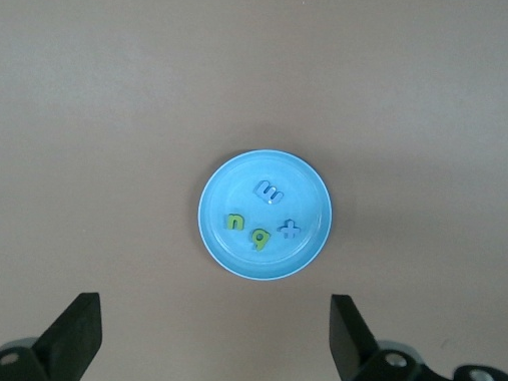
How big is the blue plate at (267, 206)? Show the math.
Real size ≈ 19.8 cm
Edge pixels: (198, 215), (331, 215)
Size in pixels = 331 - 198 = 133 px
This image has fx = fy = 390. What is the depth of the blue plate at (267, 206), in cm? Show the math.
Distance = focal length · real size / size in pixels = 390 · 19.8 / 133 = 58.1 cm
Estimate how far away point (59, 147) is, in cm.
57.9
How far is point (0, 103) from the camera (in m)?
0.566
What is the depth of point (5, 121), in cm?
57.0
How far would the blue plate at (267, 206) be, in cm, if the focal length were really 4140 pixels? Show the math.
Distance = focal length · real size / size in pixels = 4140 · 19.8 / 133 = 616.3 cm
